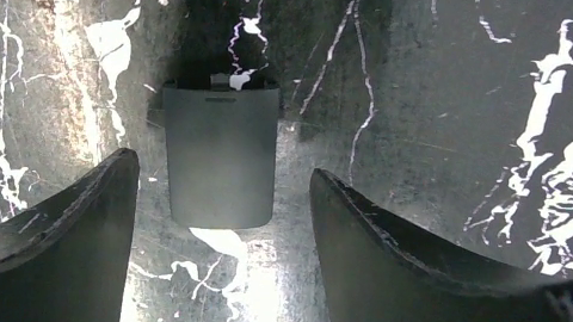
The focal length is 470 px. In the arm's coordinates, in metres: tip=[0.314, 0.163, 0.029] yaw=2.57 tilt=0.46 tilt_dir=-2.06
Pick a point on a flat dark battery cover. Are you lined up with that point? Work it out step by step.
Flat dark battery cover: at (221, 154)
Spot straight below the gripper: (222, 167)
Gap right in the picture ≈ -0.001 m
Gap up in the picture ≈ 0.005 m
Picture right, in the arm's axes = (cos(yaw), sin(yaw)) = (cos(2.57), sin(2.57)) = (-0.841, 0.541)
Picture up, in the arm's axes = (-sin(yaw), cos(yaw)) = (-0.541, -0.841)
Move = gap right × picture right + gap up × picture up = -0.001 × (-0.841, 0.541) + 0.005 × (-0.541, -0.841) = (-0.002, -0.005) m
New position = tip + move = (0.314, 0.163) + (-0.002, -0.005) = (0.312, 0.158) m
Length of the move = √((-0.002)² + (-0.005)²) = 0.005 m
Lined up (within 0.02 m)? 0.005 < 0.02, so yes
